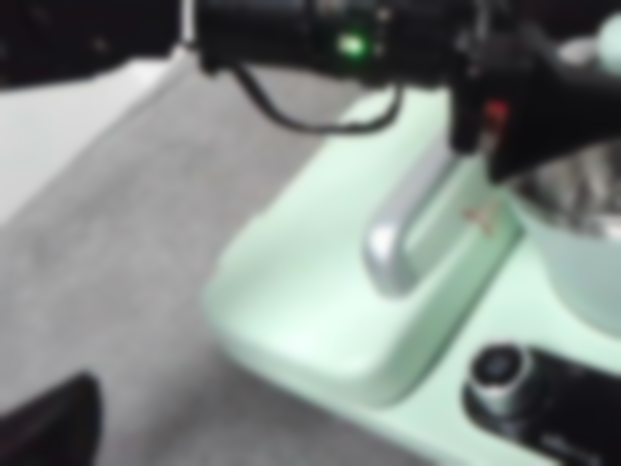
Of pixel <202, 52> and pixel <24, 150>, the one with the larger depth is pixel <24, 150>.
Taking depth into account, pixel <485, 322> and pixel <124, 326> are 348mm apart.
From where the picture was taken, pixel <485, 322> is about 443mm away.
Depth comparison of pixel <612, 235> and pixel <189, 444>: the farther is pixel <189, 444>.
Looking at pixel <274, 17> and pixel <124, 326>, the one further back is pixel <124, 326>.
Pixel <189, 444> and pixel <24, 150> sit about 1070mm from each other.
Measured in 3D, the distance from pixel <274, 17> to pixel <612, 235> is 164mm.
